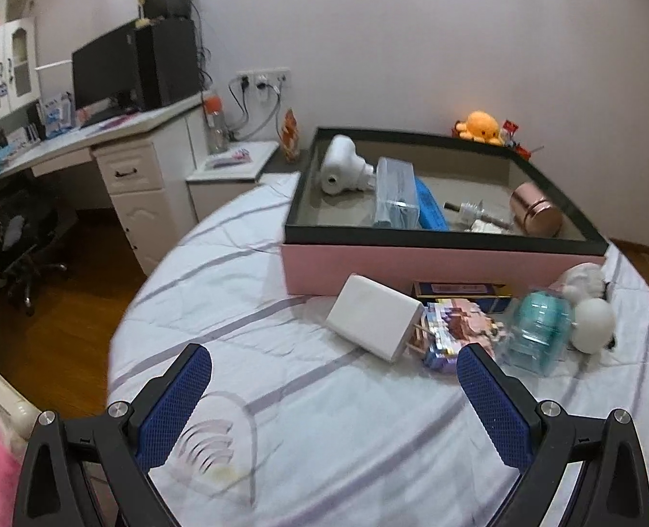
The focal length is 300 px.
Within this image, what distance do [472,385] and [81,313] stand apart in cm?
159.5

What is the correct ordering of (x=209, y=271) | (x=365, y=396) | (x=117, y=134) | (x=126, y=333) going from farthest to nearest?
(x=117, y=134), (x=209, y=271), (x=126, y=333), (x=365, y=396)

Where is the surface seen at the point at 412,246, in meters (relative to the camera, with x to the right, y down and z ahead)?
(0.057, -0.011, 0.188)

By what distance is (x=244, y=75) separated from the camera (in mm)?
1102

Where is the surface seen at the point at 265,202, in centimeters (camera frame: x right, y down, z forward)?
(-6.6, -6.7, 32.1)

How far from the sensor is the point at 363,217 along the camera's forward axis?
0.961 feet

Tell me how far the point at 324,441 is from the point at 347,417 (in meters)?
0.019

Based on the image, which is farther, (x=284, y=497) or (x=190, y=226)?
(x=190, y=226)

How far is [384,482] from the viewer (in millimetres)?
117

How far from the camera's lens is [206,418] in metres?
0.144

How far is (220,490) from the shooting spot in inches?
4.43

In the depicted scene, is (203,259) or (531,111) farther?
(531,111)

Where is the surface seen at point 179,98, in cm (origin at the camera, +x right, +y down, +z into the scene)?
(-59.0, -66.5, 96.7)

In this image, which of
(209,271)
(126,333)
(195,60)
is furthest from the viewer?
(195,60)

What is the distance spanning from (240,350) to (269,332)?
23 millimetres

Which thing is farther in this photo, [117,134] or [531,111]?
[531,111]

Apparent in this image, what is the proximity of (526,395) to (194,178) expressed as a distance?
1204mm

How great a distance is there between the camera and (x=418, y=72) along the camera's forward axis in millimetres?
1038

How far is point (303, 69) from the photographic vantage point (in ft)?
3.552

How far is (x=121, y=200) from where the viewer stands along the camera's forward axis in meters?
0.951

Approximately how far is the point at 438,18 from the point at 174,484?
4.813ft

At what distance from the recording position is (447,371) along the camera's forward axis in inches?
6.49
